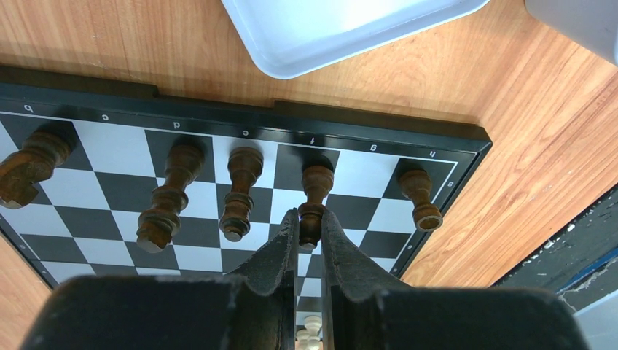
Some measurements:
**Question:** Measured from the camera, is the point at column 280, row 111 farther than the point at column 409, row 247?
[A] Yes
[B] No
**Answer:** [B] No

**Question:** Depth ordering question: the point at column 433, row 84 in front of the point at column 487, row 159 relative to the camera?
[A] Yes
[B] No
**Answer:** [A] Yes

**Question:** Which is closer to where the photo was taken from, the point at column 30, row 168 or the point at column 54, row 265?
[A] the point at column 30, row 168
[B] the point at column 54, row 265
**Answer:** [A] the point at column 30, row 168

**Question:** Measure the straight-line distance from the point at column 30, row 168 to the point at column 433, row 84.
[A] 0.335 metres
[B] 0.186 metres
[C] 0.103 metres
[D] 0.602 metres
**Answer:** [B] 0.186 metres

**Question:** How far apart are the point at column 280, row 111 and the point at column 487, row 159 in real space, point to point?
[A] 0.128 metres
[B] 0.223 metres
**Answer:** [A] 0.128 metres

